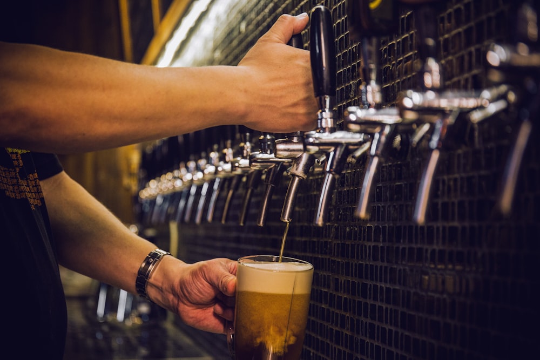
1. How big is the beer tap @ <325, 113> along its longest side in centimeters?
24.4 centimetres
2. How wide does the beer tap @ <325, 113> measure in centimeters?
5.7 centimetres
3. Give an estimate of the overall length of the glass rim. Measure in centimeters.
9.4 centimetres
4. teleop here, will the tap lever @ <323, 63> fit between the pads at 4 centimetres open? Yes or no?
yes
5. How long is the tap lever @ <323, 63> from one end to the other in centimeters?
13.9 centimetres
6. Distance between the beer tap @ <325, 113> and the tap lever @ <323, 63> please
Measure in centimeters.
5.6 centimetres
